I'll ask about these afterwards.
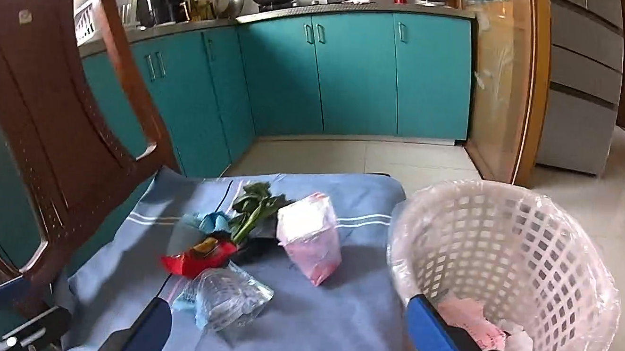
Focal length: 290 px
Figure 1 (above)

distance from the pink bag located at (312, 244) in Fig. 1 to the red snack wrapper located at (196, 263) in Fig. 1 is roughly 135 mm
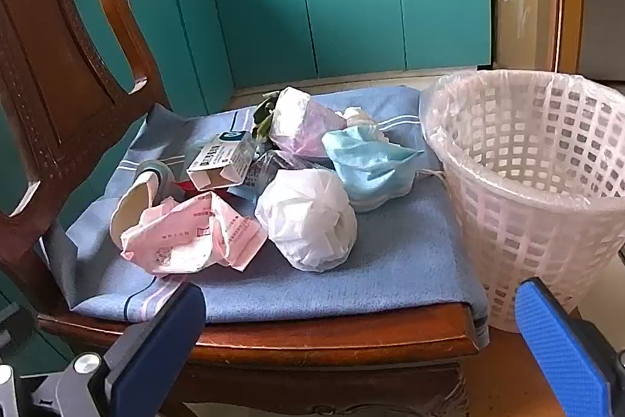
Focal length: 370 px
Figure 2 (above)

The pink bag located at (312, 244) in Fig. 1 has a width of 55 mm.
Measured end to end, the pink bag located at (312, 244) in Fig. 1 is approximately 85 mm.
